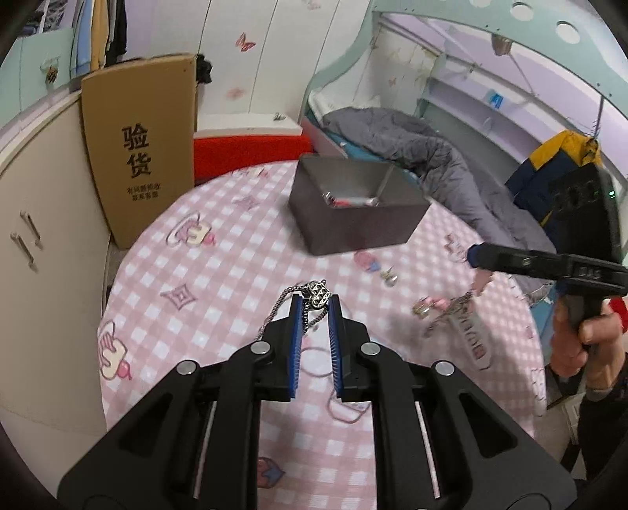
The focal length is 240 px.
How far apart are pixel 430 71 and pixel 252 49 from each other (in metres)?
1.59

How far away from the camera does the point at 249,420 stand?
48 mm

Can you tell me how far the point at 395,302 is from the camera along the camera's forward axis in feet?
0.77

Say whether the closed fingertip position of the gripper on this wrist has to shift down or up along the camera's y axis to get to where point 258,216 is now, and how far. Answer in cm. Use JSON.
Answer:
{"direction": "up", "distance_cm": 6.4}

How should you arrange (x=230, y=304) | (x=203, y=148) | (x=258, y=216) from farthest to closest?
(x=203, y=148)
(x=258, y=216)
(x=230, y=304)

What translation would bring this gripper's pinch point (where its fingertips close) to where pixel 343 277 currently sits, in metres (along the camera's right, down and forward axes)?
(0.028, 0.000, 0.112)

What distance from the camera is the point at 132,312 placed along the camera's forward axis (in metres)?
0.15

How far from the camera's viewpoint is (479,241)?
37.7 centimetres

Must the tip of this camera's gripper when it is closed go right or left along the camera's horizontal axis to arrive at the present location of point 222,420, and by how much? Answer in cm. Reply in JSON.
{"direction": "left", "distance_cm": 2.4}

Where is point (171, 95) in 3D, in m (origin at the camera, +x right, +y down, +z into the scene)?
(-0.486, -0.492, 0.597)

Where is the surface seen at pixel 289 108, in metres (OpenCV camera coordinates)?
(-0.189, -0.940, 1.521)

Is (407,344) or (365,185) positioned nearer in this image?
(407,344)

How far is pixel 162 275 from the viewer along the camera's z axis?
0.613 ft

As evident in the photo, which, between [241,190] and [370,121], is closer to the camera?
[241,190]

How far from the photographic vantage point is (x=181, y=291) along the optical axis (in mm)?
184

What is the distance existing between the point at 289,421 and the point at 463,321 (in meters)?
0.22

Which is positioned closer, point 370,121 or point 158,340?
point 158,340

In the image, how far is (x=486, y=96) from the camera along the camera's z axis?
129.0 centimetres

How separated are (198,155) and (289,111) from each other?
753 mm

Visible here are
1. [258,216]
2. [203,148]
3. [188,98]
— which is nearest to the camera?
[258,216]

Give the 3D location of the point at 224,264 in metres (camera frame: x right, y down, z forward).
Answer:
(-0.086, 0.021, 0.216)

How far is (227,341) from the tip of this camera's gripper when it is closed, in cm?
8.8

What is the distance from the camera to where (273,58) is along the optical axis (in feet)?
3.92

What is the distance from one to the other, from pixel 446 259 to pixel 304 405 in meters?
0.27

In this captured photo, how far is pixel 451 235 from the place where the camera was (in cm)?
35.8

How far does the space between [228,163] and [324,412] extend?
1.36 metres

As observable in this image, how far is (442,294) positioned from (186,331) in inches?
10.79
